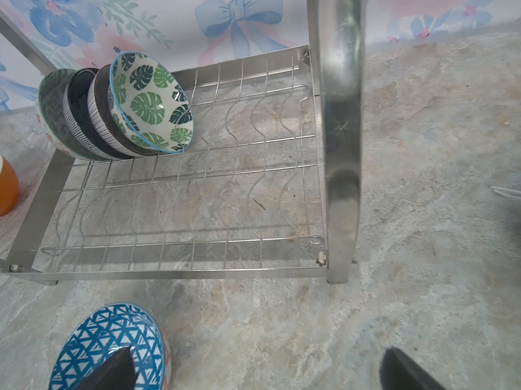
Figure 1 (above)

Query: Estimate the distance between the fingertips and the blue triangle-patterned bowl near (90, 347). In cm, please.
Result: 25.1
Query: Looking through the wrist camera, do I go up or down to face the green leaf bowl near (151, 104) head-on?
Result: up
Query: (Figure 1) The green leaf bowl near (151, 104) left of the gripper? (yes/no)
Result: Yes
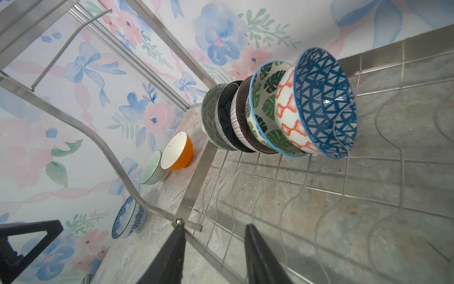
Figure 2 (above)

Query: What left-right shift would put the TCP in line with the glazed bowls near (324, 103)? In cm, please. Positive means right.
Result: 15.4
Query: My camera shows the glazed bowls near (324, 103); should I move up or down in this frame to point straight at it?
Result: up
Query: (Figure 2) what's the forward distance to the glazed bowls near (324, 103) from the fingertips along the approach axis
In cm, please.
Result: 15.4
